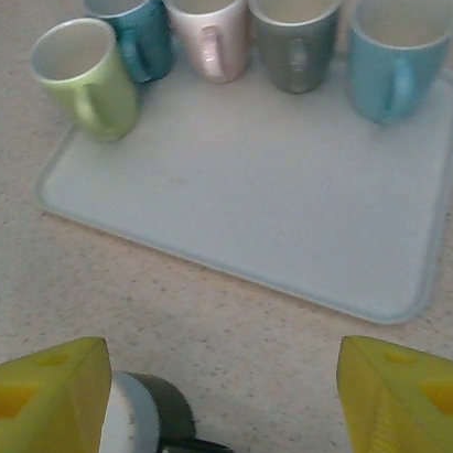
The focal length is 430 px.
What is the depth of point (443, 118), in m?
0.407
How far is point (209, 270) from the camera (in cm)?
37.5
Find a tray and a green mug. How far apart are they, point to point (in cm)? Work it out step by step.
Tray: pixel (260, 183), depth ≈ 40.6 cm
Green mug: pixel (76, 58), depth ≈ 42.2 cm
Gap in the image plane ≈ 21.7 cm
Depth gap = 42.2 − 40.6 = 1.6 cm
Total distance = √(gap in the image plane² + depth gap²) = √(21.7² + 1.6²) = 21.8 cm
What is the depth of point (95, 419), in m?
0.084
